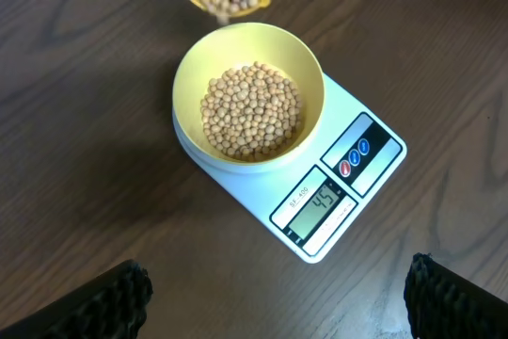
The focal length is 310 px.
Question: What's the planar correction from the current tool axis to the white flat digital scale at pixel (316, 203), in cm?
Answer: 3.5 cm right, then 8.1 cm down

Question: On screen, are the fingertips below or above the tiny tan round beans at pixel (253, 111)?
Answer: below

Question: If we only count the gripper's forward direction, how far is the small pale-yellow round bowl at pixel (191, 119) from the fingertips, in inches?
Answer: about 7.1 in

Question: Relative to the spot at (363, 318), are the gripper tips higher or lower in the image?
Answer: higher

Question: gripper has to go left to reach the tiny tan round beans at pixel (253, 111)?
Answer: yep

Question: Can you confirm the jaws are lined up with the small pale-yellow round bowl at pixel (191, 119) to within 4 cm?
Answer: nope

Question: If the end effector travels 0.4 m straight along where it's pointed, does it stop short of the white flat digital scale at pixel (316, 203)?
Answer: nope

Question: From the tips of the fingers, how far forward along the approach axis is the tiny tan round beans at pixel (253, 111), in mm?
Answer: about 199 mm

